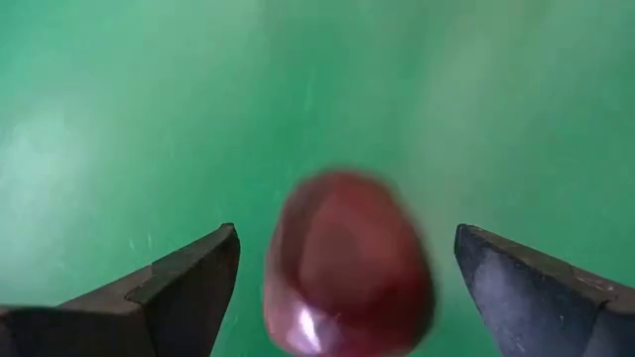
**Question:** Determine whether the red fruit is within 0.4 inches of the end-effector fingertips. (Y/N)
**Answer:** N

